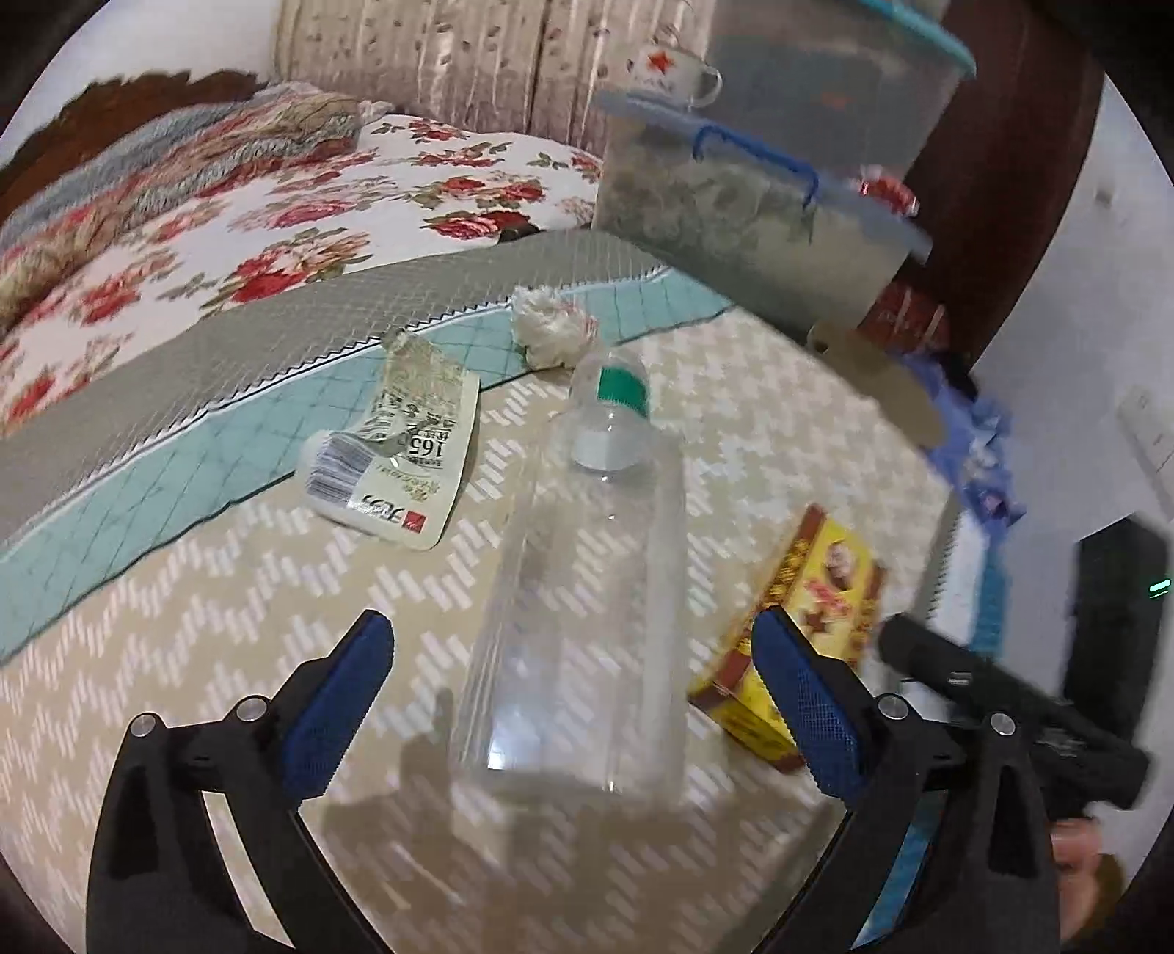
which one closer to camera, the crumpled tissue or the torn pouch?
The torn pouch
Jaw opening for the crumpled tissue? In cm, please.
Approximately 5.2 cm
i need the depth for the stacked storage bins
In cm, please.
Approximately 44.7 cm
